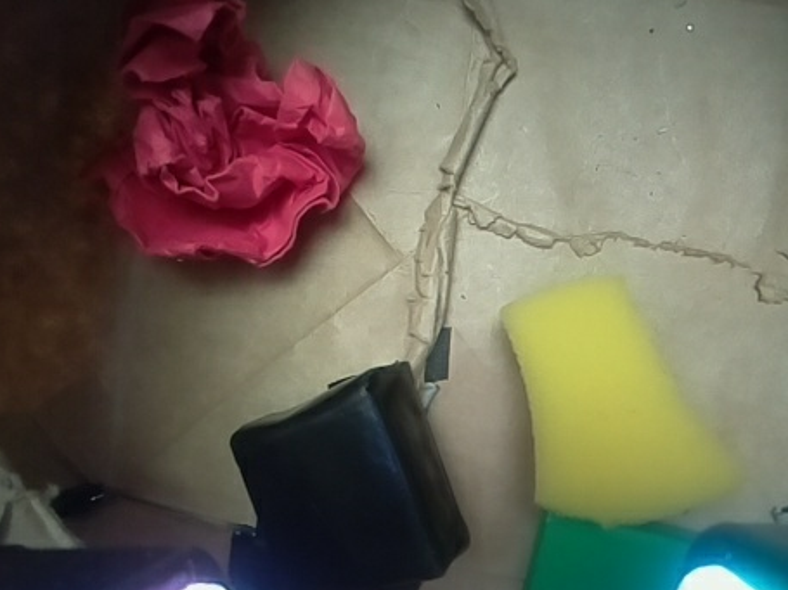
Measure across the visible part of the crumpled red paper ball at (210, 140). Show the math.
Real size ~ 4.7 cm
Opposite edges: (121, 64), (302, 220)
Size in the image = sqrt((302 - 121)**2 + (220 - 64)**2) = 239 px
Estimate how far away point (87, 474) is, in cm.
16.7
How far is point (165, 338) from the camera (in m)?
0.162
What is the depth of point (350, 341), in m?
0.154
